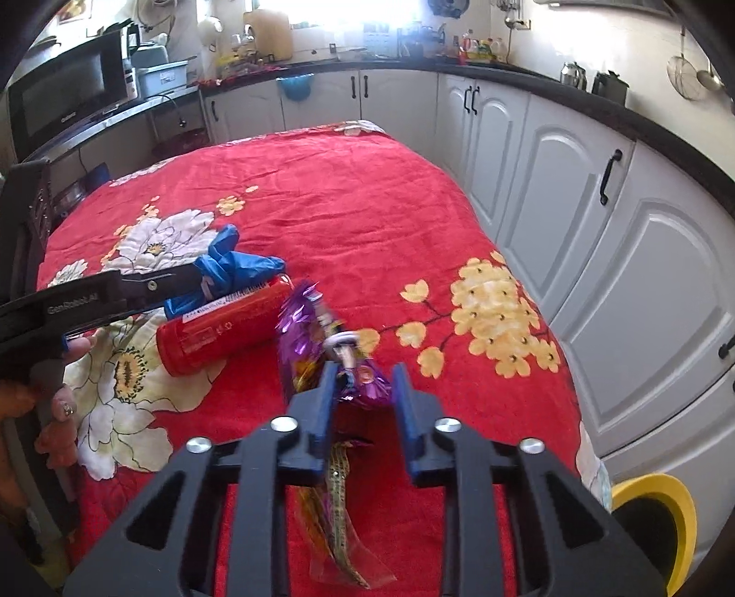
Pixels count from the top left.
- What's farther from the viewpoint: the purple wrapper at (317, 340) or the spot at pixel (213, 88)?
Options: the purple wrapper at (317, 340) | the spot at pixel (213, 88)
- the spot at pixel (213, 88)
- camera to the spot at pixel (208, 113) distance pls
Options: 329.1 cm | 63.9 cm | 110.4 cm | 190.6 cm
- 110.4 cm
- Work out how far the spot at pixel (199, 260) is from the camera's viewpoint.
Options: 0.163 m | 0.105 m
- 0.163 m
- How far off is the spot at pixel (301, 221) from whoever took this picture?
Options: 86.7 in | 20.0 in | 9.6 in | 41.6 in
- 9.6 in
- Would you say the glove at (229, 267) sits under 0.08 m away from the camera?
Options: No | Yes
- No
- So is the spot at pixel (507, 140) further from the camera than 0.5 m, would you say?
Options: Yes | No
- Yes
